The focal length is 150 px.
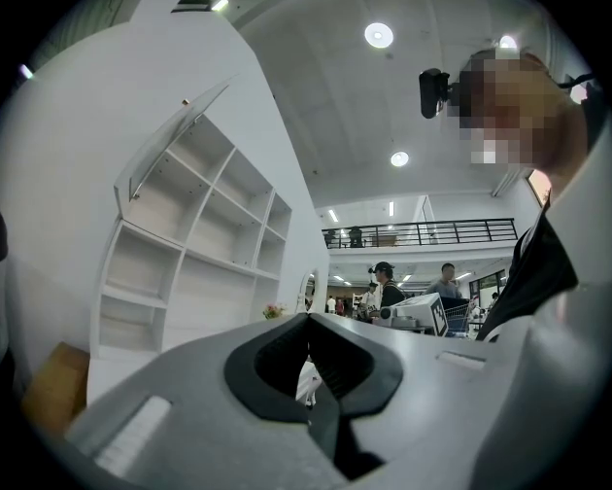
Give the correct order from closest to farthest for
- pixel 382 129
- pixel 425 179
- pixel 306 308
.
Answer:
1. pixel 306 308
2. pixel 382 129
3. pixel 425 179

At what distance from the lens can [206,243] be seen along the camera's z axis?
0.831 m

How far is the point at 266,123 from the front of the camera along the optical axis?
1.336m

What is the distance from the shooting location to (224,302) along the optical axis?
925mm

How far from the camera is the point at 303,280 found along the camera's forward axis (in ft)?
6.411

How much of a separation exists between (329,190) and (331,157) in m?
1.278

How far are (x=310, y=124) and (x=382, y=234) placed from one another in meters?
4.448

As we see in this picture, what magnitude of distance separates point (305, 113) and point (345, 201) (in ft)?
11.434

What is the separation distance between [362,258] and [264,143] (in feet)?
13.672

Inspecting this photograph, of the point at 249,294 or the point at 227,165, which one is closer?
the point at 227,165

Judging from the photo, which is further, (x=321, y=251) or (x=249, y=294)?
(x=321, y=251)

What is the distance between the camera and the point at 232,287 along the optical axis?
0.998 m

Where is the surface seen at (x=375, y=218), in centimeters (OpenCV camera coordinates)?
(341.2, -131.4, 673.0)

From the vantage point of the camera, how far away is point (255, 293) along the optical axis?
1.170m

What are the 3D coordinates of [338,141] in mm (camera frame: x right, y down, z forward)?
(1126, -3599, 4389)

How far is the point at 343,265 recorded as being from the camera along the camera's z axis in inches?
199.80

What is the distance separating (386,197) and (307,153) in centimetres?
346.8

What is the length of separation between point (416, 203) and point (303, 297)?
20.903ft

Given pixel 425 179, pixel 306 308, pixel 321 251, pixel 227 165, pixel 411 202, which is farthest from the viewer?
pixel 411 202

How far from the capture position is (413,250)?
3.894 m

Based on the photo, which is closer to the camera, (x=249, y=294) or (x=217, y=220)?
(x=217, y=220)

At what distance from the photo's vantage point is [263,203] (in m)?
1.046

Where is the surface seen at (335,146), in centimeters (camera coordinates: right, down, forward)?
(104.9, -351.0, 456.3)
